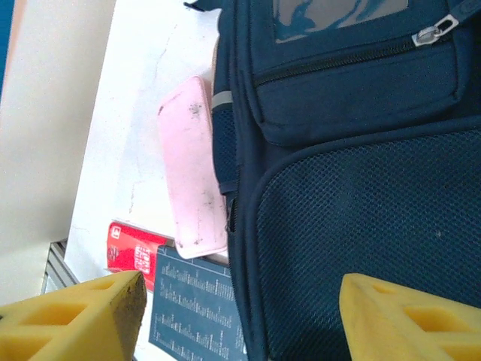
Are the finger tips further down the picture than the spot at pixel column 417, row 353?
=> No.
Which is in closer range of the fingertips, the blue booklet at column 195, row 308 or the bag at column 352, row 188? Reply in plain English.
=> Checking the blue booklet at column 195, row 308 against the bag at column 352, row 188, the one nearer my gripper is the bag.
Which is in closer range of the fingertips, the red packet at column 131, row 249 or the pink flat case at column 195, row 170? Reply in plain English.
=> Checking the red packet at column 131, row 249 against the pink flat case at column 195, row 170, the one nearer my gripper is the pink flat case.
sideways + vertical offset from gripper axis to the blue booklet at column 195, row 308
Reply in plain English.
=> To center the blue booklet at column 195, row 308 on the tool axis, the gripper moves 5.3 cm to the left and 21.1 cm down.
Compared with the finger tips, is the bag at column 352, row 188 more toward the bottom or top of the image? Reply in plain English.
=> The bag at column 352, row 188 is nearer the top of the image than the finger tips.
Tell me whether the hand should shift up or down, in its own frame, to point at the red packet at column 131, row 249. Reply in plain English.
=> In gripper coordinates, the vertical direction toward the red packet at column 131, row 249 is down.
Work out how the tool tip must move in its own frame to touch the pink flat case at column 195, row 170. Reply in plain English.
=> In the gripper's frame, the offset from the fingertips to the pink flat case at column 195, row 170 is 5.3 cm to the left, 6.7 cm down and 23.3 cm forward.
